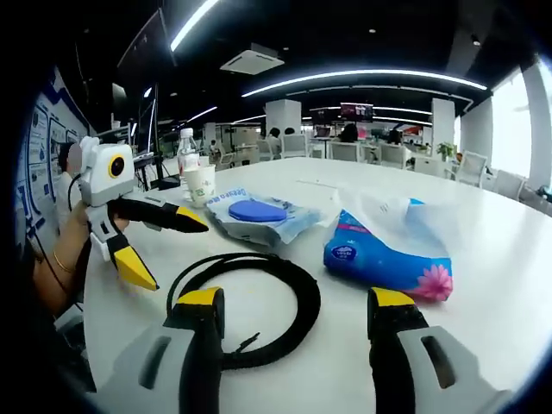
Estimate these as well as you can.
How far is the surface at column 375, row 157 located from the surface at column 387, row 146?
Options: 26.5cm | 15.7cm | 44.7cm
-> 26.5cm
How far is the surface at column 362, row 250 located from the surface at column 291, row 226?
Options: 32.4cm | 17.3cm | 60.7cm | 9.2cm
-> 9.2cm
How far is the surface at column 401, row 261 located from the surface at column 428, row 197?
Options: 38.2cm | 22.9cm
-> 38.2cm
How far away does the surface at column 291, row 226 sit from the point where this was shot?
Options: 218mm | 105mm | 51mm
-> 218mm
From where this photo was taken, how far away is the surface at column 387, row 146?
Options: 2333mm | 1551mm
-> 2333mm
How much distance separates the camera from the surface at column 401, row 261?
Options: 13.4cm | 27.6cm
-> 13.4cm
